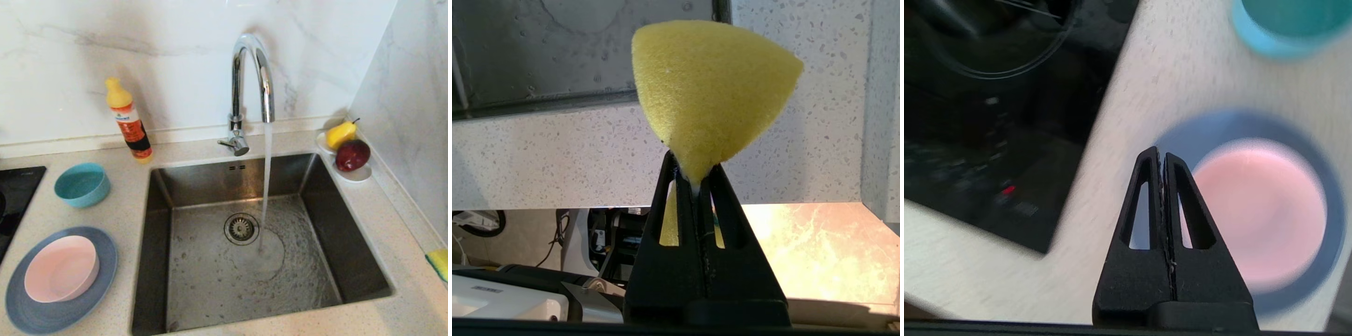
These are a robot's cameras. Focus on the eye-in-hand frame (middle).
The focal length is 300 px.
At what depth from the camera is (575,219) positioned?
112.7 cm

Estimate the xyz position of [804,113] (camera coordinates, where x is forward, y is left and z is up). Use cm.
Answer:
(26.6, -11.1, 4.8)

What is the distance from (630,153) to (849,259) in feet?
4.029

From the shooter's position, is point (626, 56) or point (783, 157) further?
point (626, 56)

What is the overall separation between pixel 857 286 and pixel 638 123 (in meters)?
1.302

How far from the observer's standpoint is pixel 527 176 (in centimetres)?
32.6

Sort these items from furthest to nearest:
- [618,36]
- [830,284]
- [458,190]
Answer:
[830,284]
[618,36]
[458,190]

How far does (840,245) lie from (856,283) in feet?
0.548

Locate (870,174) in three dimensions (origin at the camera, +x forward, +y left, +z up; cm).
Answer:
(25.5, -16.1, -0.5)

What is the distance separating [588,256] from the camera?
1.129 metres

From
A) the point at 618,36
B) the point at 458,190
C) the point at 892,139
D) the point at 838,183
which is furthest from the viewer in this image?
the point at 618,36

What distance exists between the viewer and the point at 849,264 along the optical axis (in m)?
1.216

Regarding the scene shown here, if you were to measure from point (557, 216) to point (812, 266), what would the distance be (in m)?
1.049

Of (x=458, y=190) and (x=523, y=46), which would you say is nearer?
(x=458, y=190)

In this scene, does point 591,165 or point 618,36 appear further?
point 618,36

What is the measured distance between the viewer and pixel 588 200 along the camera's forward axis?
0.321 m

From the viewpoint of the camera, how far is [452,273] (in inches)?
16.10

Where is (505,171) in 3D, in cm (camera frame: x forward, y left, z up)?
(32.9, 19.4, -0.4)

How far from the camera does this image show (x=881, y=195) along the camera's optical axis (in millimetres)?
240

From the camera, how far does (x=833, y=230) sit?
1.213m

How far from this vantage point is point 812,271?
1247 millimetres

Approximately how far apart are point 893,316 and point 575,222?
128.8cm

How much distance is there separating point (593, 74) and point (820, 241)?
1.114 meters
